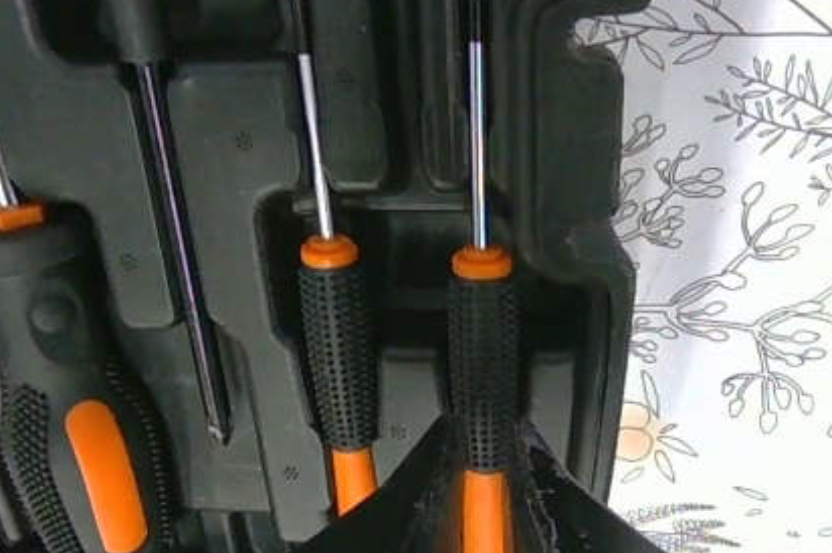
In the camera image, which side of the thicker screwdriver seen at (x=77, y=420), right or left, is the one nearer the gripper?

right

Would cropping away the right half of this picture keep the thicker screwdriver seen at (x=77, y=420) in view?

yes

